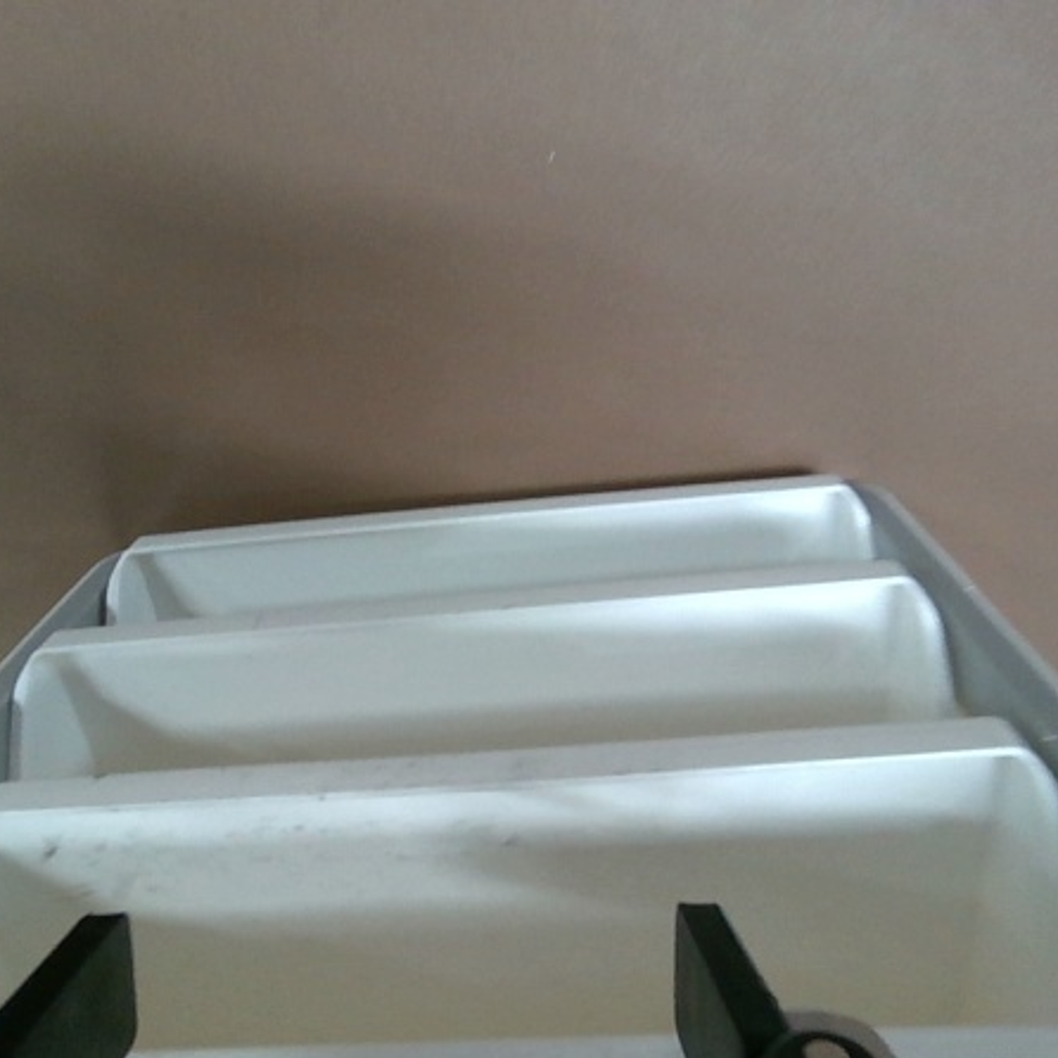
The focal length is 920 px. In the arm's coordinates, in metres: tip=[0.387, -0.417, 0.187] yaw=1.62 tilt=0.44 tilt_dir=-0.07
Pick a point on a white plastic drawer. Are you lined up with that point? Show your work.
White plastic drawer: pixel (404, 556)
Where the gripper would land: (430, 768)
Error right in the picture ≈ -0.021 m
Error up in the picture ≈ -0.019 m (measured parallel to the ground, though from here the point appears above the landing spot)
Picture right, in the arm's axes = (cos(yaw), sin(yaw)) = (cos(1.62), sin(1.62)) = (-0.049, 0.999)
Picture up, in the arm's axes = (-sin(yaw), cos(yaw)) = (-0.999, -0.049)
Move = error right · picture right + error up · picture up = -0.021 · (-0.049, 0.999) + (-0.019) · (-0.999, -0.049) = (0.020, -0.020) m
Goal = tip + move = (0.387, -0.417) + (0.020, -0.020) = (0.407, -0.437) m
Length of the move = √(0.020² + (-0.020)²) = 0.028 m
Lined up (within 0.02 m)? 0.028 ≥ 0.02, so no
